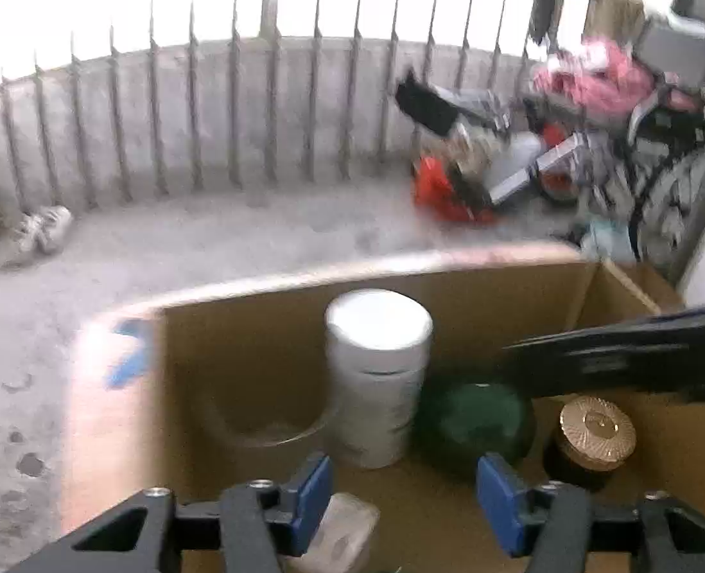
Measured point to point, the cardboard box at pixel (x=695, y=446) and the spot at (x=685, y=187) are 1.4 m apart.
The distance between the lens and the spot at (x=146, y=211) is 1.7 m.
From the viewpoint of this photo, the cardboard box at pixel (x=695, y=446) is 0.2 m away.
From where the picture was taken, the spot at (x=372, y=27) is about 1.6 m away.
How much farther the spot at (x=533, y=66) is than the spot at (x=634, y=58) from the camera: 0.7 m.
The z-distance from the camera to the spot at (x=247, y=241) is 1.5 m.
